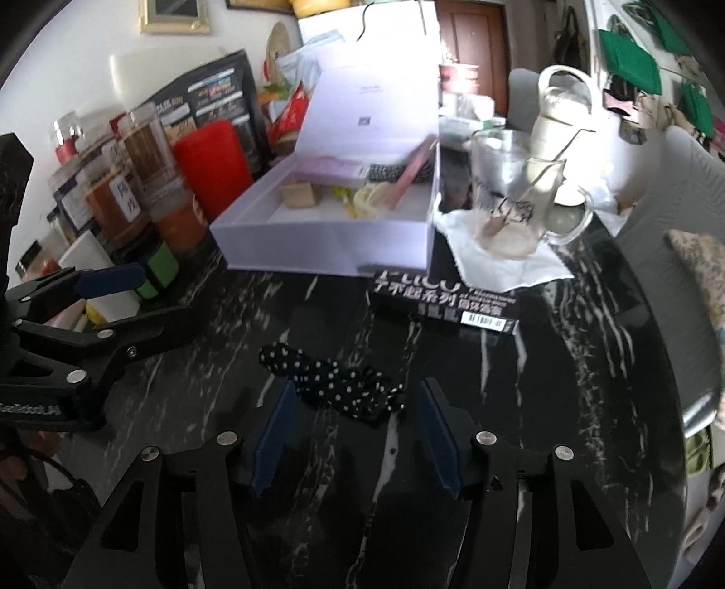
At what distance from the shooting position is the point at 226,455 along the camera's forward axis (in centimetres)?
6.5

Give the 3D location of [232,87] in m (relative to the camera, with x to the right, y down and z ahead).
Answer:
(-0.212, -0.378, 0.329)

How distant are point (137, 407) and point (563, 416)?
35.0cm

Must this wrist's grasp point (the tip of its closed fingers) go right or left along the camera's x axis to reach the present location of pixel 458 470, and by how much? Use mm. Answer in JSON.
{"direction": "right", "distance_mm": 28}

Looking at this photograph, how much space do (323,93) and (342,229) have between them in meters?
0.363

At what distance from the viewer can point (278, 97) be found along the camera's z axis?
534 millimetres

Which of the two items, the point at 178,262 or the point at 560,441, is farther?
the point at 178,262

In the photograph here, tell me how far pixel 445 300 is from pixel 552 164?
13.7cm

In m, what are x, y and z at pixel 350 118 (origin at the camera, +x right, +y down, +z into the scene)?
(-0.009, -0.295, 0.360)

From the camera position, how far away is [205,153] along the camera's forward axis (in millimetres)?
300

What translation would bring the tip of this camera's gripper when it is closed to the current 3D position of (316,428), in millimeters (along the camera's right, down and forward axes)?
(-27, 41, 39)

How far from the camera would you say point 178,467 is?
0.200 ft

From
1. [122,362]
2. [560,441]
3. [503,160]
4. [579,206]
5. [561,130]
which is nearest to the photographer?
[122,362]

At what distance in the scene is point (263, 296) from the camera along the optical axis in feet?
0.841

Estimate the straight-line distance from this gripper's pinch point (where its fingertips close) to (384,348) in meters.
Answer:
0.073

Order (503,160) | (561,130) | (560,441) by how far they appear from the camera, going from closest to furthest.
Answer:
(560,441), (503,160), (561,130)

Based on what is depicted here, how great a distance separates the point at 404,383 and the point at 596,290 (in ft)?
0.691

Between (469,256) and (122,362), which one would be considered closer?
(122,362)

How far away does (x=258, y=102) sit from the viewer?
14.41 inches

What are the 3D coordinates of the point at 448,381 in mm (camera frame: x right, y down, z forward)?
(61, 48, 174)

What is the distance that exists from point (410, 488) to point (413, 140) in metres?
0.392

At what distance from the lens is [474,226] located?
0.245 meters

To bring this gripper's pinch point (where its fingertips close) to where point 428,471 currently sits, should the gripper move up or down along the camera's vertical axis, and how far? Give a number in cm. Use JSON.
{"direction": "down", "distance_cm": 5.8}

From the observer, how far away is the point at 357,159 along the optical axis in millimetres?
373

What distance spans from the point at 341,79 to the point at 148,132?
13.42 inches

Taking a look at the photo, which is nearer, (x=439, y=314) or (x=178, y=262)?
(x=439, y=314)

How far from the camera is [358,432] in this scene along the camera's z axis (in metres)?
0.162
